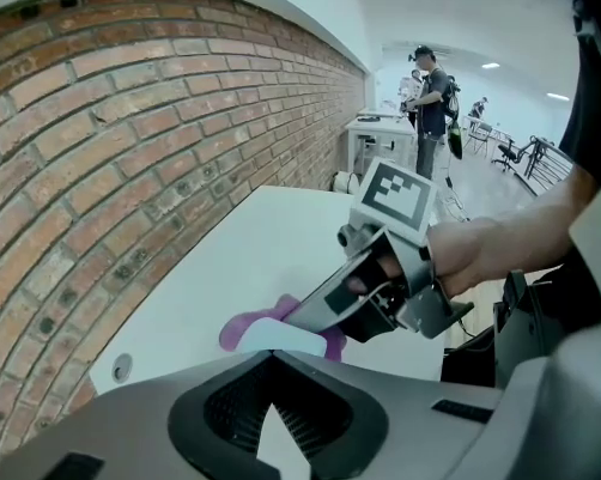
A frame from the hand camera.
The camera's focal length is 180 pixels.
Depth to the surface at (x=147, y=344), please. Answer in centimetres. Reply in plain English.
The camera is 24.9 centimetres from the surface at (x=147, y=344).
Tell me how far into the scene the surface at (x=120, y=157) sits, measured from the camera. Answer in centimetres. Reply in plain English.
Roughly 24.4 centimetres.
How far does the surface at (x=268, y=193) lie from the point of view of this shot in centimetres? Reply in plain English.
Maybe 65.1 centimetres.
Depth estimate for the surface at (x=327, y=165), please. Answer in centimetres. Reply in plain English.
I'd estimate 147.6 centimetres.
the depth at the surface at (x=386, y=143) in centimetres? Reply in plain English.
Its depth is about 356.7 centimetres.
